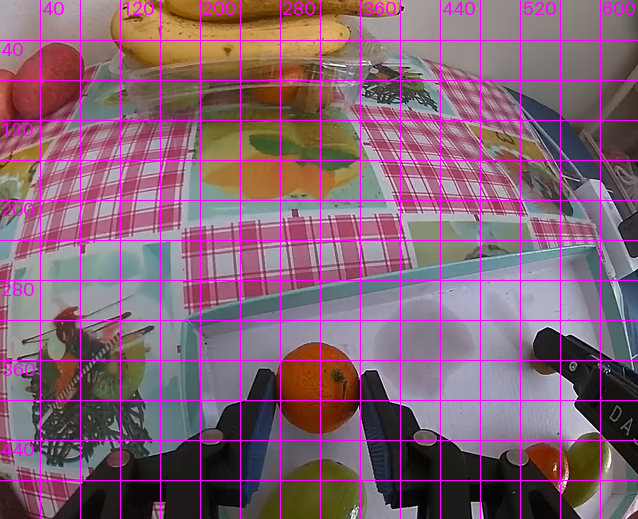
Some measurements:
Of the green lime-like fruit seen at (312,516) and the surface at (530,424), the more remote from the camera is the surface at (530,424).
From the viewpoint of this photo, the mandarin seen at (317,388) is 10.2 centimetres away.
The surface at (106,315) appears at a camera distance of 13.2 centimetres.
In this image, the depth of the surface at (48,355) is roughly 11.6 centimetres.
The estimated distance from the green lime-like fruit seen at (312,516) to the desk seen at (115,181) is 20.5 centimetres.
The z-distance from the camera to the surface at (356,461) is 12.2 centimetres.
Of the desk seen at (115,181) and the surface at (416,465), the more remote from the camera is the desk seen at (115,181).
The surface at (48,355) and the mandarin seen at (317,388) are 14.7 centimetres apart.
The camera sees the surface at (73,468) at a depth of 9.4 centimetres.
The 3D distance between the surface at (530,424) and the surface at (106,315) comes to 25.2 centimetres.
